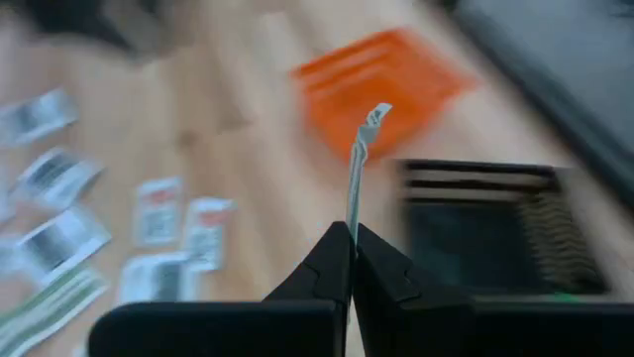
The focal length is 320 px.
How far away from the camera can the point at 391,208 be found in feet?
1.01

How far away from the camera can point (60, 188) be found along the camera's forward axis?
0.940 feet

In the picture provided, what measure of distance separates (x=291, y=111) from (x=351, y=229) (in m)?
0.28

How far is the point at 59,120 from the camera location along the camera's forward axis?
0.33 m

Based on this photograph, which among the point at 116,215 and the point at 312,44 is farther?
the point at 312,44

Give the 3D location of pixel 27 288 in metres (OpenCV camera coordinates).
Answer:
(-0.224, 0.083, 0.243)

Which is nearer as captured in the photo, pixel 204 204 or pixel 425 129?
pixel 204 204

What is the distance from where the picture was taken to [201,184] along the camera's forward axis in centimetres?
30.3

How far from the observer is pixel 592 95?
424 millimetres

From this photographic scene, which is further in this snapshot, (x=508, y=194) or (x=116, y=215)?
(x=508, y=194)

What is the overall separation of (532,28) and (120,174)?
593 mm

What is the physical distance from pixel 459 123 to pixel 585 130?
0.15 metres

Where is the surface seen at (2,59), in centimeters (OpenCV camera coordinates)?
(-36.2, -13.7, 36.3)

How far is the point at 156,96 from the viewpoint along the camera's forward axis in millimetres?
355

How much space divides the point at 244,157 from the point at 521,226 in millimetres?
281

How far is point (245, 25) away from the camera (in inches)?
17.10

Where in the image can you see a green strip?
(363,159)

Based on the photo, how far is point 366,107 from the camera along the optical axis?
0.37 metres
